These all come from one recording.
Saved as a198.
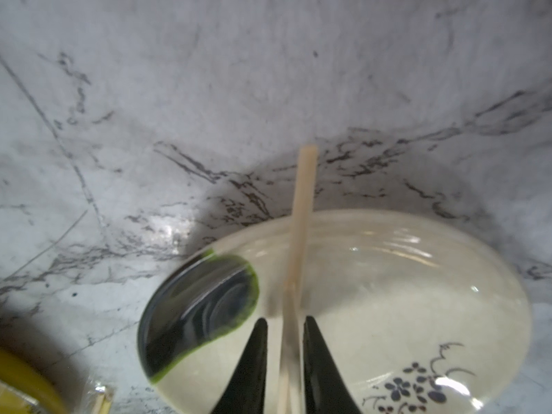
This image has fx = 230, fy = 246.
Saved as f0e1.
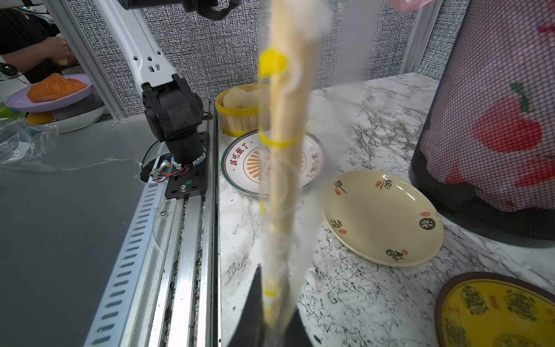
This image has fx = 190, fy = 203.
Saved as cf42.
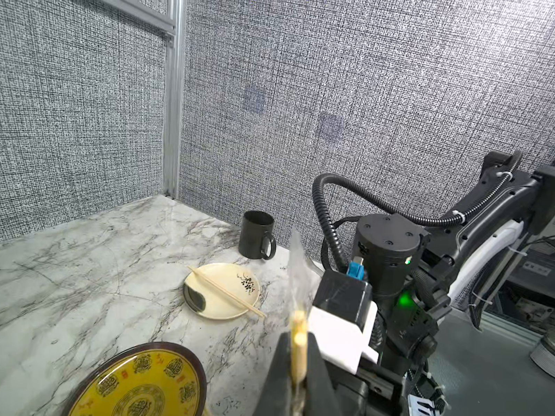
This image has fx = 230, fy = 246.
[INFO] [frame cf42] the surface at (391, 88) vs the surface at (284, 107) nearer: surface at (391, 88)
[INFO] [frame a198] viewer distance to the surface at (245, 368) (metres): 0.070
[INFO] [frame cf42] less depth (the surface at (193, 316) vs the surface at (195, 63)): surface at (193, 316)
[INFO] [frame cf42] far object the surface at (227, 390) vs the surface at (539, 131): surface at (539, 131)
